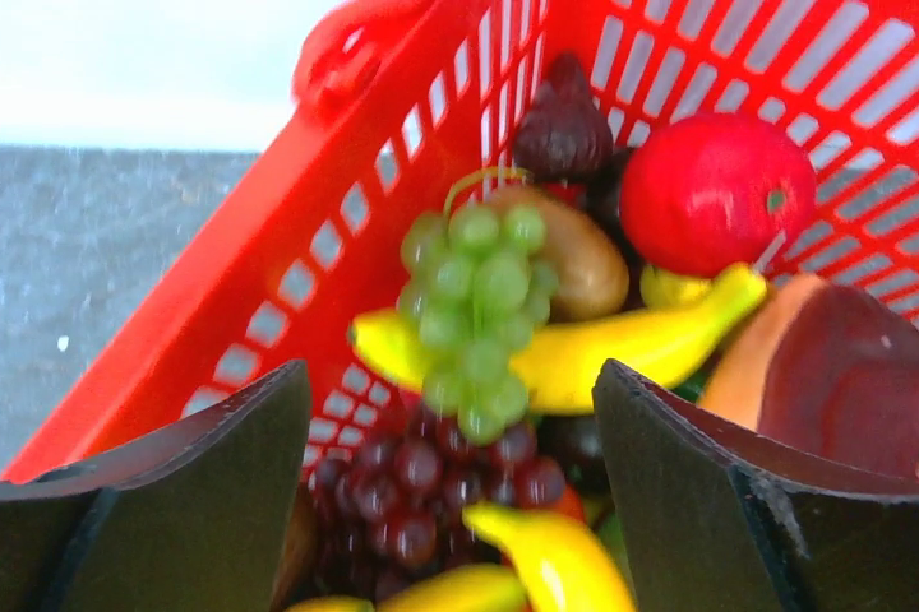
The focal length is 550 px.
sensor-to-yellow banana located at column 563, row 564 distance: 195 mm.
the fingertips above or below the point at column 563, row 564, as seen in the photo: Above.
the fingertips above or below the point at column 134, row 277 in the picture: Below.
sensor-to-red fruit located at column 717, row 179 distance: 218 mm.
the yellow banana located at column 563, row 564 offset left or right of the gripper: 39 mm right.
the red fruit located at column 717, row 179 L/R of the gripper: Right.
